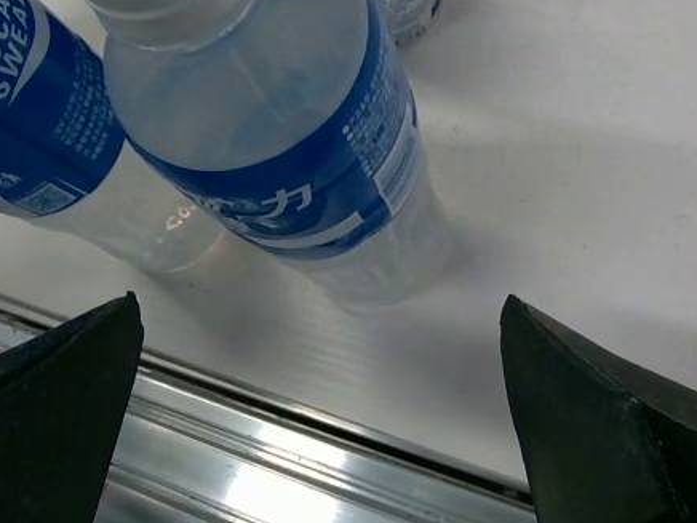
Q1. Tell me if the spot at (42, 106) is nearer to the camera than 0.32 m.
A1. yes

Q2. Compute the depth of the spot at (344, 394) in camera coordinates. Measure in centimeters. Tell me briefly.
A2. Seen from the camera, the spot at (344, 394) lies at a depth of 27.0 cm.

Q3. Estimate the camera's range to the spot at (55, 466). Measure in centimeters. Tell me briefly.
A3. From the viewpoint of this photo, the spot at (55, 466) is 10.8 cm away.

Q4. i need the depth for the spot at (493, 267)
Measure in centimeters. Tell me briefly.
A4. The range from the camera to the spot at (493, 267) is 26.8 cm.

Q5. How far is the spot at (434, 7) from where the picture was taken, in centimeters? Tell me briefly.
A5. The distance between the lens and the spot at (434, 7) is 28.6 cm.

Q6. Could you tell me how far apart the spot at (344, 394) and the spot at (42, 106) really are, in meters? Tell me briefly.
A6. The estimated distance from the spot at (42, 106) to the spot at (344, 394) is 0.163 m.

